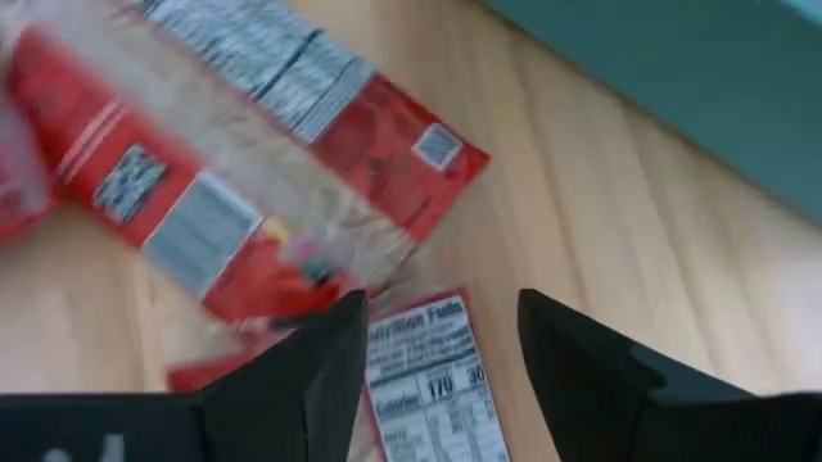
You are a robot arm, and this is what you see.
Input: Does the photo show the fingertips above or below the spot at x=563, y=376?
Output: above
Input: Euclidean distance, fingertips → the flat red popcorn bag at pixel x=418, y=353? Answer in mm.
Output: about 39mm
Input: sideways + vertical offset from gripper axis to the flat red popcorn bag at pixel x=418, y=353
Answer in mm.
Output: left: 7mm, down: 32mm
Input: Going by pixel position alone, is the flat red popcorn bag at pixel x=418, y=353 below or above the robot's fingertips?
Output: below
